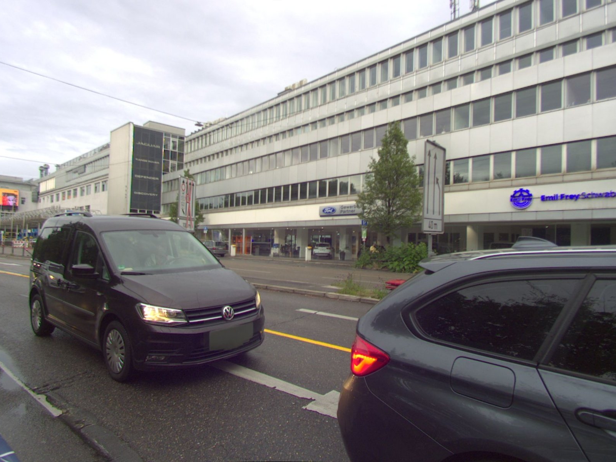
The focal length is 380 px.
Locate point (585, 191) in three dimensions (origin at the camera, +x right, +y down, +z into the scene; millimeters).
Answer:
(14256, -1986, 20959)

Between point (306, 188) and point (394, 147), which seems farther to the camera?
point (306, 188)

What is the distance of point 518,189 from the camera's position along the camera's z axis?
2324 centimetres

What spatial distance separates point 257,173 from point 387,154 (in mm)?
20391

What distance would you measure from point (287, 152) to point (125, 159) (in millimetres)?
31678

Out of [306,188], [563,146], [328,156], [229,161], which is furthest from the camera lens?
[229,161]

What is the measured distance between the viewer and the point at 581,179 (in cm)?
2112

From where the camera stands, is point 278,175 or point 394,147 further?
point 278,175

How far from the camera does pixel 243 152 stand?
144ft

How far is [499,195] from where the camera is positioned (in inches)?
942

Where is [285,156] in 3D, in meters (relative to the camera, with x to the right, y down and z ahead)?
(-2.41, -7.46, 39.31)

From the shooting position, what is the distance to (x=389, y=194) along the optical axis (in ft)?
80.5

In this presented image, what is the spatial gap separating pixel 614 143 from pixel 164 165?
57.6m

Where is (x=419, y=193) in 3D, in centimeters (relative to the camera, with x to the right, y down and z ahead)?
(733, -241, 2620)

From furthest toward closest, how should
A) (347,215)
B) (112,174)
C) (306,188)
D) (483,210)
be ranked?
(112,174) > (306,188) > (347,215) > (483,210)

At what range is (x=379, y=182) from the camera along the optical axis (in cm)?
2513

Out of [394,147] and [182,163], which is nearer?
[394,147]

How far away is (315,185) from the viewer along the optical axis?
130 ft

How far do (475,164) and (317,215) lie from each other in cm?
1356

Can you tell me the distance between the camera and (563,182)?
71.1 ft

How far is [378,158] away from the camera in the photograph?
3037 centimetres

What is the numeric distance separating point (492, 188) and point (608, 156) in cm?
865

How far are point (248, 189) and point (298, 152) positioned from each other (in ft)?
28.1
